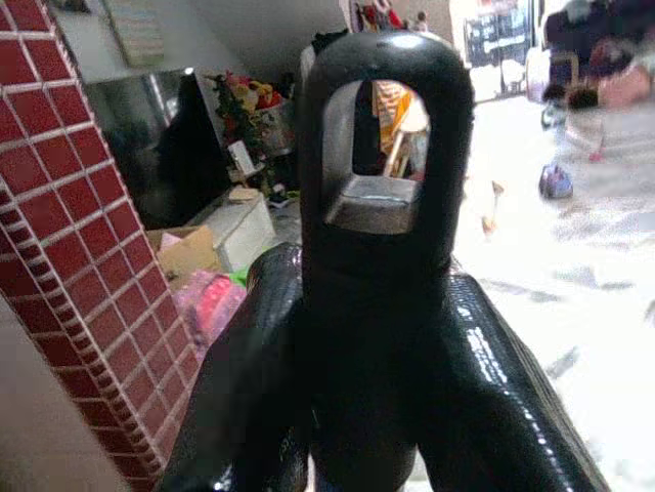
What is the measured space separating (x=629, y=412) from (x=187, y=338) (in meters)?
1.013

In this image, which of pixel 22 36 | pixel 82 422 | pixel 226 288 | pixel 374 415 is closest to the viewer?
pixel 374 415

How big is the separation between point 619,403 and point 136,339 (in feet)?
3.569

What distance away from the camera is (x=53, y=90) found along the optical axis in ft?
1.523

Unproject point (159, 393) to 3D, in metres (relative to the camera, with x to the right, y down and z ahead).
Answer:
(-0.229, 0.209, 0.572)

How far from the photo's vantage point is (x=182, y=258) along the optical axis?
98.2 cm

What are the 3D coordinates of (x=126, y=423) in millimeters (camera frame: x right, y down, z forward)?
(-246, 226, 514)

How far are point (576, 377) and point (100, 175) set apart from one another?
1181mm

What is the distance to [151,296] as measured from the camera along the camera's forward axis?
583 millimetres

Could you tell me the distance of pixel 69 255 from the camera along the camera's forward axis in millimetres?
458

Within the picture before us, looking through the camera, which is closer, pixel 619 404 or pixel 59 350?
pixel 59 350

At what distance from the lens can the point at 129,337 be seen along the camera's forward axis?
531 mm

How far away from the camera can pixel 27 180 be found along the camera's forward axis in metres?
0.420

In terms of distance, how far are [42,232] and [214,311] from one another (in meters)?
0.479

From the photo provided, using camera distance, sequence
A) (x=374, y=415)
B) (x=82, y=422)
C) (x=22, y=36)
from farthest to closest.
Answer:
(x=82, y=422) → (x=22, y=36) → (x=374, y=415)

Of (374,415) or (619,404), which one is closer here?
(374,415)

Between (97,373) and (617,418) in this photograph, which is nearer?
(97,373)

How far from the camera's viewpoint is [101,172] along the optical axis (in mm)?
520

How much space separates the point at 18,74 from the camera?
428 millimetres

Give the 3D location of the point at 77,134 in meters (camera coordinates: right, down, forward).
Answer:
(-0.292, -0.124, 0.489)

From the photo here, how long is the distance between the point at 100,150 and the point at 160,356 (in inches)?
11.29

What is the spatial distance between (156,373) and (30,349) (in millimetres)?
155

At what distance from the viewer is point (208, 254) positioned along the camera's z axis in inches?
40.90
